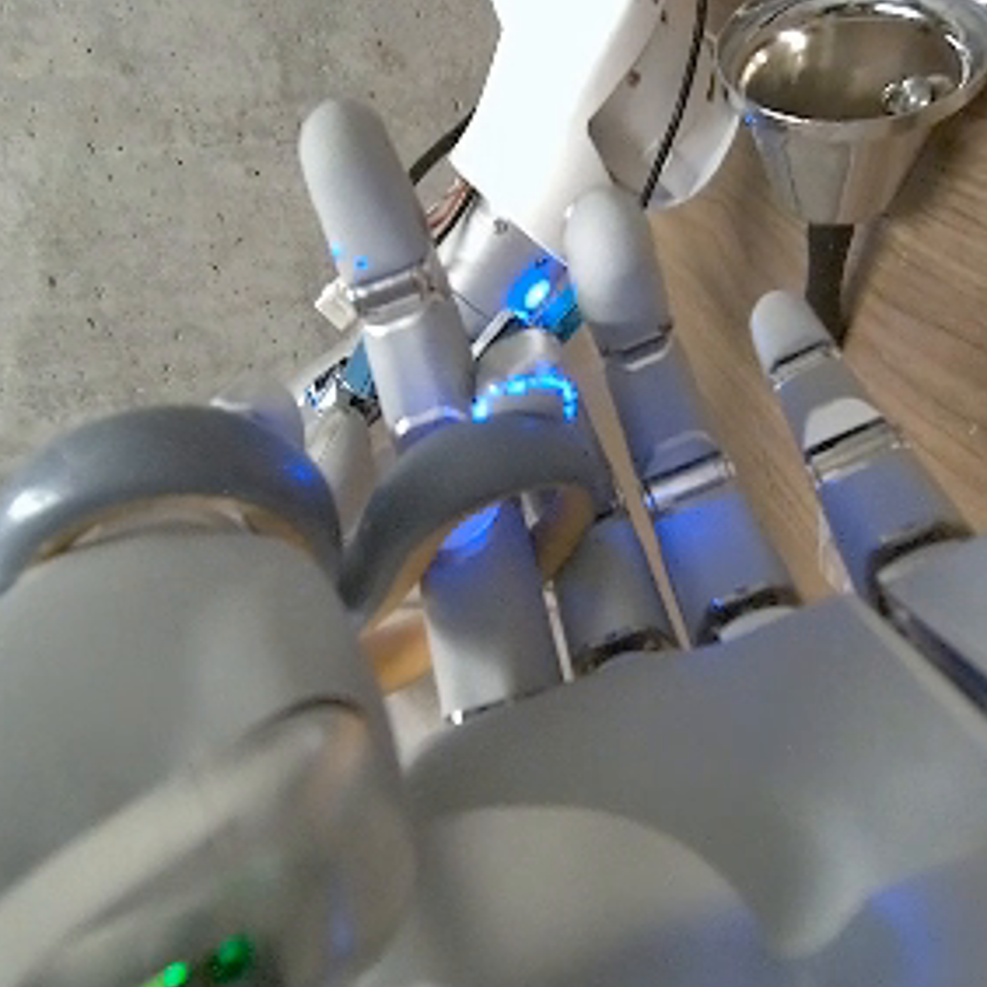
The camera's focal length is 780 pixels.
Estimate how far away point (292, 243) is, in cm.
88.8
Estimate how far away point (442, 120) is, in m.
0.849
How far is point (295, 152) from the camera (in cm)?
84.3
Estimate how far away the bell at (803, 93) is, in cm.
23.6
